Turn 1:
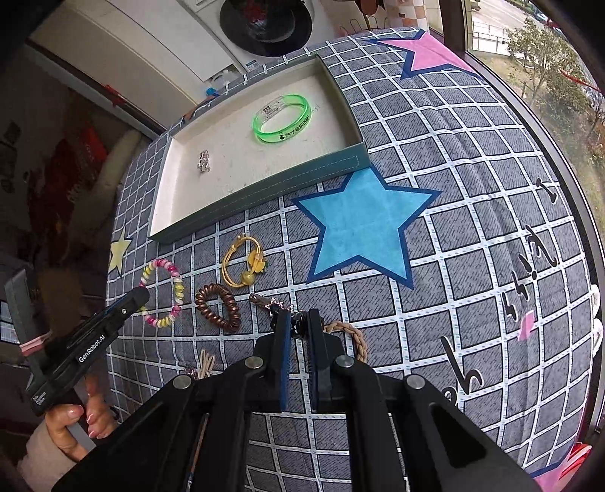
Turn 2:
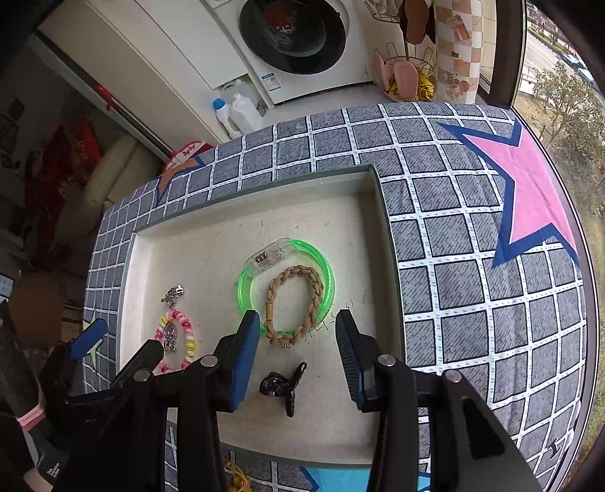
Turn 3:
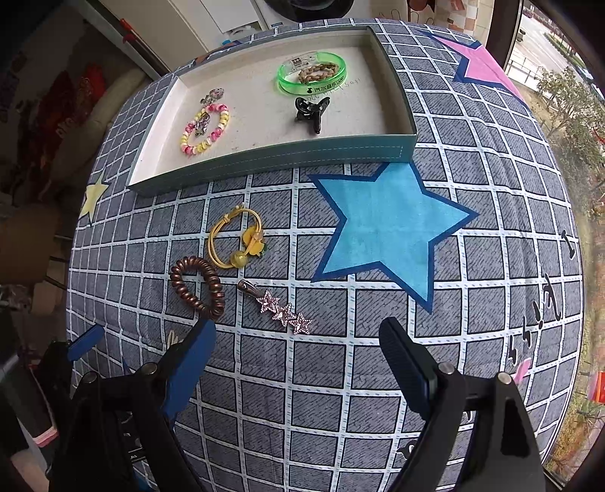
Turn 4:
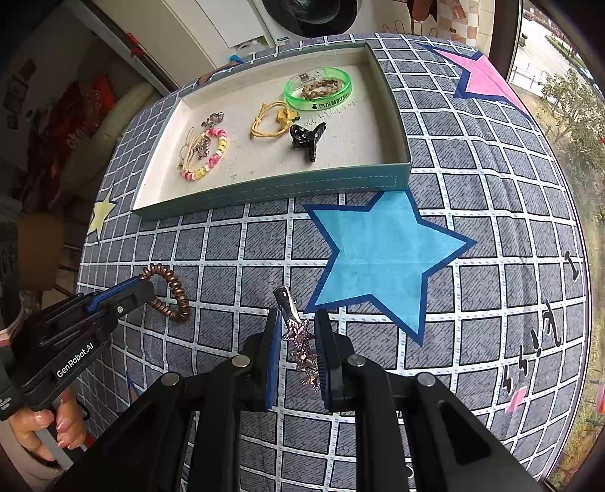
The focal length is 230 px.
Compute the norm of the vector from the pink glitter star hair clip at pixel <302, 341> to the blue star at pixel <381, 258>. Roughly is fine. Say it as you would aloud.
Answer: Eight centimetres
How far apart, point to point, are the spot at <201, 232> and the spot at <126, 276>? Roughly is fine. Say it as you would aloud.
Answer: Fourteen centimetres
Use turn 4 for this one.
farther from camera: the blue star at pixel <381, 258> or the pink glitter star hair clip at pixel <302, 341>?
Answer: The blue star
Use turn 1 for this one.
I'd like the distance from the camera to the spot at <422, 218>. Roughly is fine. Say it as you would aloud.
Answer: Seventeen centimetres
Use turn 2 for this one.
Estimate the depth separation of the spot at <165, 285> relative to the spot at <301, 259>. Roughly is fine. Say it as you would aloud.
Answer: Five centimetres
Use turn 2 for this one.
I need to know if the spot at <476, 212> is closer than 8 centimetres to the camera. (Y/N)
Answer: N
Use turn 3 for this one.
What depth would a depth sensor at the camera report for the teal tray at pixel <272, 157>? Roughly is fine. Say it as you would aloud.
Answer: Seventeen centimetres
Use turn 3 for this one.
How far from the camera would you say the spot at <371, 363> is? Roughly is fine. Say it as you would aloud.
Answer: Fourteen centimetres
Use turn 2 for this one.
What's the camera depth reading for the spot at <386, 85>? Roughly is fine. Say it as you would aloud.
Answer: Eighty-four centimetres
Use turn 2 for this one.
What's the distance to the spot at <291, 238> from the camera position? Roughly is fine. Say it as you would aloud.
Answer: Twenty centimetres
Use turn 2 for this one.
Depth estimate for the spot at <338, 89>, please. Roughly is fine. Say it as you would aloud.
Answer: One hundred four centimetres
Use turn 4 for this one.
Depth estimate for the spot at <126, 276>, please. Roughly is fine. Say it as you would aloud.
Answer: Twenty-five centimetres
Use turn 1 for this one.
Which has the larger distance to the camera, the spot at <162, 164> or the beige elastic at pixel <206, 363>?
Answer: The spot at <162, 164>
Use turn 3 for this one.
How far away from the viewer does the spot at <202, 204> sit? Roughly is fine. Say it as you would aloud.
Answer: Twenty-one centimetres
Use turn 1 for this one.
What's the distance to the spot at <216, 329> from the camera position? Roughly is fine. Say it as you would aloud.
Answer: Twenty-three centimetres
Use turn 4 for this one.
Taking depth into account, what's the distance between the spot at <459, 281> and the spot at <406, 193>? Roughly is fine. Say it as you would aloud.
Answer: Eight centimetres
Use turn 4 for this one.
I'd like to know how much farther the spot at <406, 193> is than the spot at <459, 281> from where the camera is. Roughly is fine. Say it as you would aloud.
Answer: Three centimetres
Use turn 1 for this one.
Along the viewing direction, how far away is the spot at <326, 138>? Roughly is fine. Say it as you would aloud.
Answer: Twenty-three centimetres
